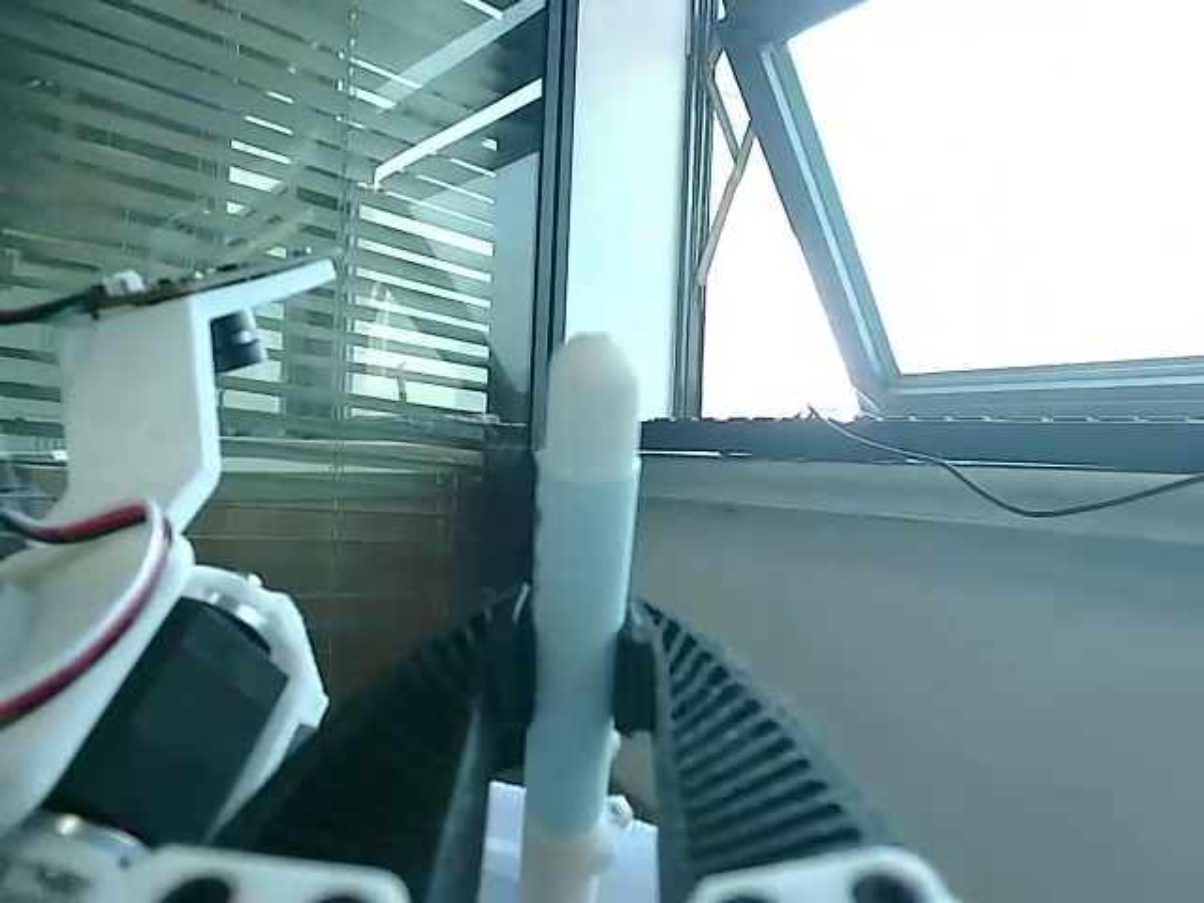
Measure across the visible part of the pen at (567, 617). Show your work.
Actual size ~ 1.3 cm
Edges: (534, 616), (624, 620)
Apparent size = sqrt((624 - 534)**2 + (620 - 616)**2) = 90 px
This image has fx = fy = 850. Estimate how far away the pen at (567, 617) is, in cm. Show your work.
Distance = focal length * actual size / apparent size = 850 * 1.3 / 90 = 12.3 cm
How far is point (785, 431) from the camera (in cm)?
53.9
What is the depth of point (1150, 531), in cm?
37.5
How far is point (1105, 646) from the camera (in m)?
0.41
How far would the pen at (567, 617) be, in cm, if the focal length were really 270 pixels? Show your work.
Distance = focal length * actual size / apparent size = 270 * 1.3 / 90 = 3.9 cm
